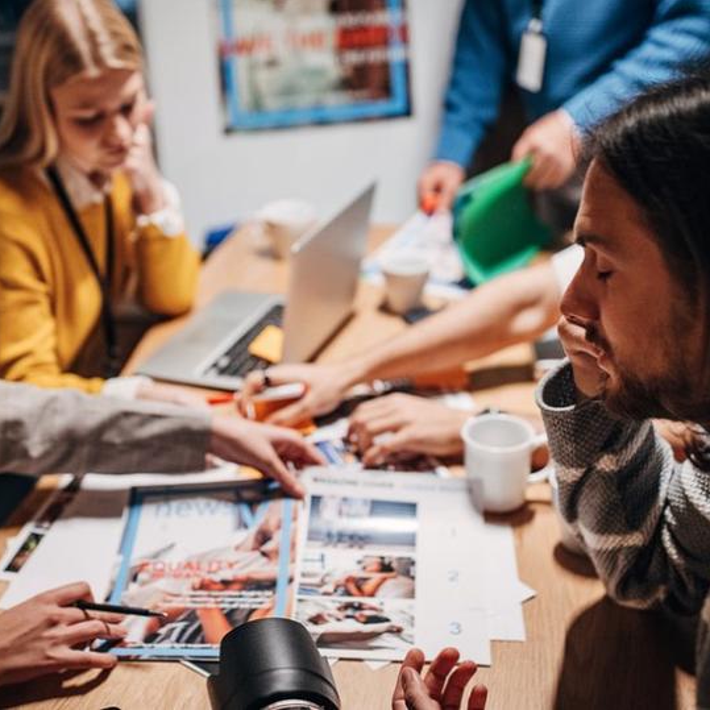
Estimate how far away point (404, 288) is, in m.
1.908
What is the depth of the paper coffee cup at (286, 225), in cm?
218.4
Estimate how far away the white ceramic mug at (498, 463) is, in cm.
131.6
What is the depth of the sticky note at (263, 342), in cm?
181.9
